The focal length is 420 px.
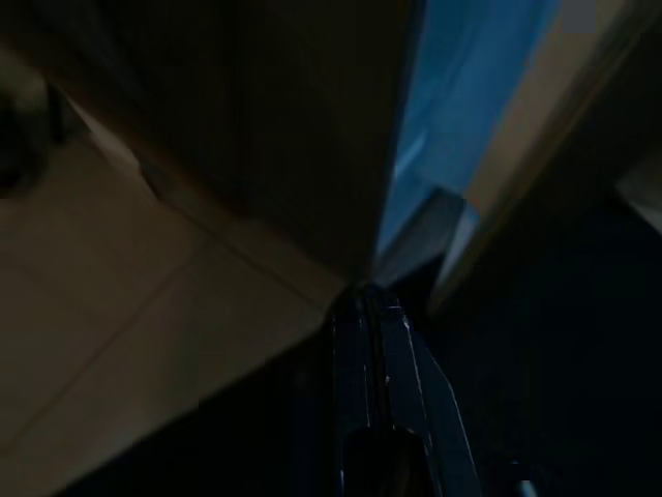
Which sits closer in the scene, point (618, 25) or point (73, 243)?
point (618, 25)

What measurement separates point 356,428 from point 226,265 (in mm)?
806

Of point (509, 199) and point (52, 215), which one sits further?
point (52, 215)

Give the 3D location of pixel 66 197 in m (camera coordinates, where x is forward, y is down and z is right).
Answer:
(0.898, -0.117, -0.596)

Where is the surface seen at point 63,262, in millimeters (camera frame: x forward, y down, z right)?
(847, 25, -568)

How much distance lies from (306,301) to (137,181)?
0.461 metres

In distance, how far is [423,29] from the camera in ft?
0.985

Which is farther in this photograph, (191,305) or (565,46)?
(191,305)

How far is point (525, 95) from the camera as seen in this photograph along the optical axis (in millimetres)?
347

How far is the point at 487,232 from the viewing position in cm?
45.7

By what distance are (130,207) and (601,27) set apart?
87.6cm

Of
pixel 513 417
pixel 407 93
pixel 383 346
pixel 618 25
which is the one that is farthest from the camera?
pixel 513 417

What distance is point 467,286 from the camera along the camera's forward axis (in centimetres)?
56.2

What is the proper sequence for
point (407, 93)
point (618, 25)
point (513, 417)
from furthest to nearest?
point (513, 417) > point (407, 93) > point (618, 25)

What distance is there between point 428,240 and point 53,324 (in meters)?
0.769

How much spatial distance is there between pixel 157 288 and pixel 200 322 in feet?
0.380

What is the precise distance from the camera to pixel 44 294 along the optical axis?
828 millimetres

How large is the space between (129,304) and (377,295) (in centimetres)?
84.5

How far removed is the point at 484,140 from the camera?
0.410 meters

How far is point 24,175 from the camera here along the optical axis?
90.9 cm

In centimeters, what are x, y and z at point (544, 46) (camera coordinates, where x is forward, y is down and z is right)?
(31.0, -15.4, 15.6)

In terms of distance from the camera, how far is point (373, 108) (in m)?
0.377

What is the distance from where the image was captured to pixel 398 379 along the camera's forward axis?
0.232 ft
